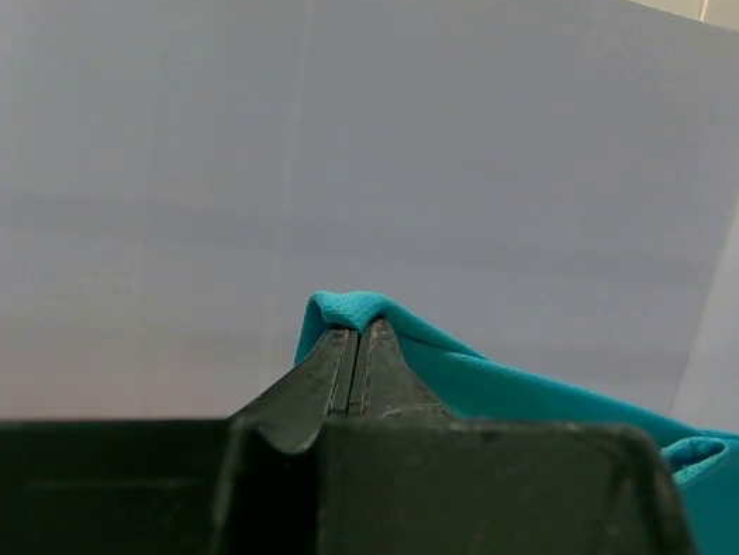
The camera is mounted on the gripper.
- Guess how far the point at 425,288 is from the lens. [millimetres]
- around 898 mm
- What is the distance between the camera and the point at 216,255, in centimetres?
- around 80 cm
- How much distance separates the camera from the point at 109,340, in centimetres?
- around 80 cm
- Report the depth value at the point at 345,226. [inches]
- around 33 in
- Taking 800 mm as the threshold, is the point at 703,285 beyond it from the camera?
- yes
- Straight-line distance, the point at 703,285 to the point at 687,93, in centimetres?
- around 36 cm
